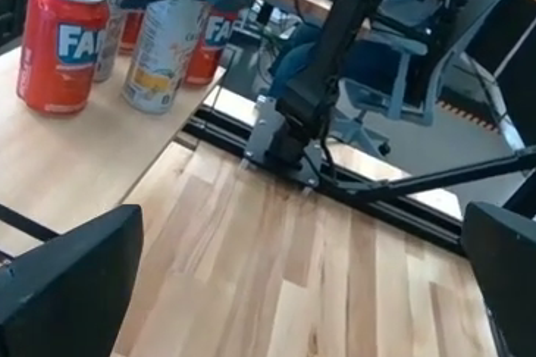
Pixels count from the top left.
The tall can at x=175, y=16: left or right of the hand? Easy: left.
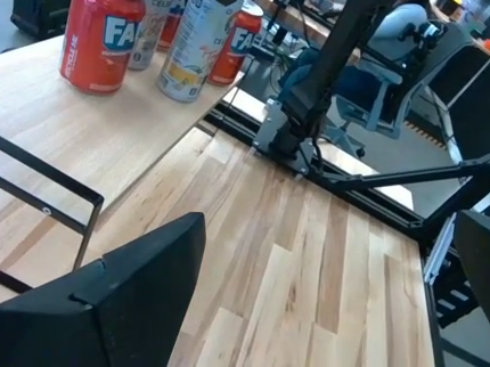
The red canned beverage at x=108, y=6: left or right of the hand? Easy: left.
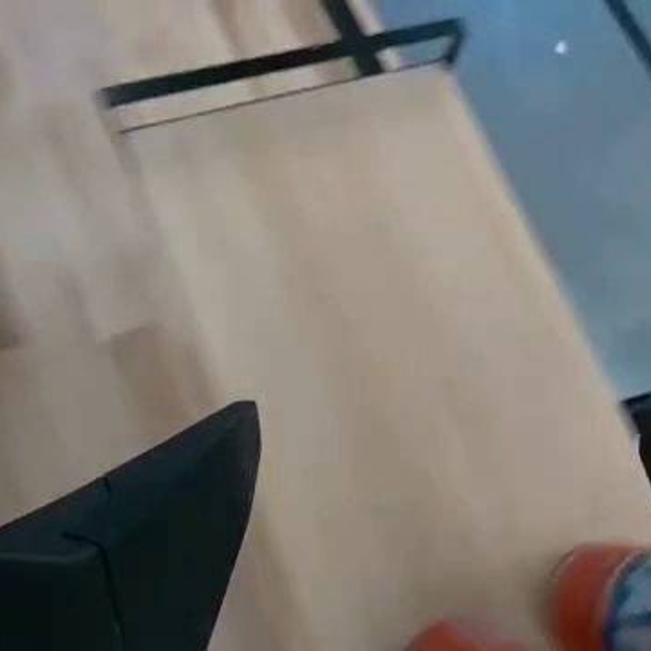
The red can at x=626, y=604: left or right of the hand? Easy: right.
